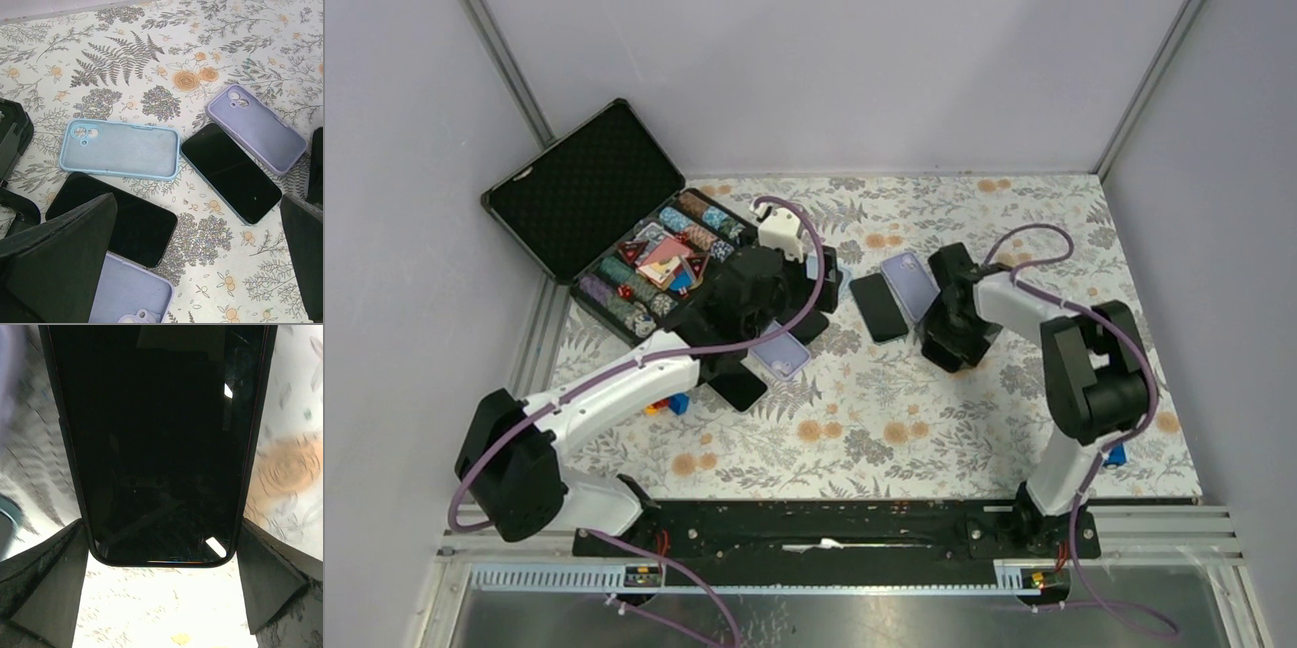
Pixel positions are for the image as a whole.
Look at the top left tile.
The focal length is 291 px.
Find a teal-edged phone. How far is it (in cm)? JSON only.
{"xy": [230, 171], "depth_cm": 39.7}
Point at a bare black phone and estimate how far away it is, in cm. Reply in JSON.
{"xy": [144, 225], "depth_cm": 35.0}
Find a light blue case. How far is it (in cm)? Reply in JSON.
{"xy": [120, 149], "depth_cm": 38.9}
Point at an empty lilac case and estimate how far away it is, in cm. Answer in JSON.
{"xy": [127, 296], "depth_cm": 32.1}
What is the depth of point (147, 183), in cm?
37.9
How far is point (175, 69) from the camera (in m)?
0.461
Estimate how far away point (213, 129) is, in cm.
41.7
